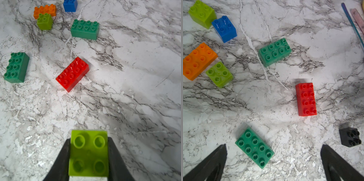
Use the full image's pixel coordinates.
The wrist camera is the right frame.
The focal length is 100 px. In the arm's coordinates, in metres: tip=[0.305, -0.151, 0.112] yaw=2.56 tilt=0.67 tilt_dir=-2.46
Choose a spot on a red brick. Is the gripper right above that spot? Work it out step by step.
Red brick: at (305, 99)
Where the gripper would land: (259, 129)
Offset right in the image ≈ 0.088 m
Offset up in the image ≈ 0.053 m
Image right, in the arm's axes = (cos(yaw), sin(yaw)) = (cos(2.56), sin(2.56)) = (-0.836, 0.549)
Image up, in the arm's axes = (-sin(yaw), cos(yaw)) = (-0.549, -0.836)
Move = offset right · image right + offset up · image up = 0.088 · (-0.836, 0.549) + 0.053 · (-0.549, -0.836) = (-0.103, 0.004) m
New position = tip + move = (0.305, -0.151) + (-0.103, 0.004) = (0.202, -0.147) m
Length of the move = √((-0.103)² + 0.004²) = 0.103 m
Lined up (within 0.02 m)? 0.103 ≥ 0.02, so no
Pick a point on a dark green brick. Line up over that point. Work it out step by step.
Dark green brick: at (254, 147)
Where the gripper would land: (259, 129)
Offset right in the image ≈ -0.011 m
Offset up in the image ≈ -0.024 m
Image right, in the arm's axes = (cos(yaw), sin(yaw)) = (cos(2.56), sin(2.56)) = (-0.836, 0.549)
Image up, in the arm's axes = (-sin(yaw), cos(yaw)) = (-0.549, -0.836)
Move = offset right · image right + offset up · image up = -0.011 · (-0.836, 0.549) + (-0.024) · (-0.549, -0.836) = (0.022, 0.014) m
New position = tip + move = (0.305, -0.151) + (0.022, 0.014) = (0.327, -0.137) m
Length of the move = √(0.022² + 0.014²) = 0.026 m
Lined up to begin with (within 0.02 m)? 0.026 ≥ 0.02, so no
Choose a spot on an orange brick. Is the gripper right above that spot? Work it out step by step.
Orange brick: at (196, 61)
Where the gripper would land: (259, 129)
Offset right in the image ≈ -0.115 m
Offset up in the image ≈ 0.115 m
Image right, in the arm's axes = (cos(yaw), sin(yaw)) = (cos(2.56), sin(2.56)) = (-0.836, 0.549)
Image up, in the arm's axes = (-sin(yaw), cos(yaw)) = (-0.549, -0.836)
Move = offset right · image right + offset up · image up = -0.115 · (-0.836, 0.549) + 0.115 · (-0.549, -0.836) = (0.033, -0.159) m
New position = tip + move = (0.305, -0.151) + (0.033, -0.159) = (0.338, -0.310) m
Length of the move = √(0.033² + (-0.159)²) = 0.162 m
Lined up (within 0.02 m)? 0.162 ≥ 0.02, so no
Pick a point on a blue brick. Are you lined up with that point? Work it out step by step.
Blue brick: at (224, 28)
Where the gripper would land: (259, 129)
Offset right in the image ≈ -0.069 m
Offset up in the image ≈ 0.171 m
Image right, in the arm's axes = (cos(yaw), sin(yaw)) = (cos(2.56), sin(2.56)) = (-0.836, 0.549)
Image up, in the arm's axes = (-sin(yaw), cos(yaw)) = (-0.549, -0.836)
Move = offset right · image right + offset up · image up = -0.069 · (-0.836, 0.549) + 0.171 · (-0.549, -0.836) = (-0.036, -0.181) m
New position = tip + move = (0.305, -0.151) + (-0.036, -0.181) = (0.269, -0.332) m
Length of the move = √((-0.036)² + (-0.181)²) = 0.185 m
Lined up (within 0.02 m)? 0.185 ≥ 0.02, so no
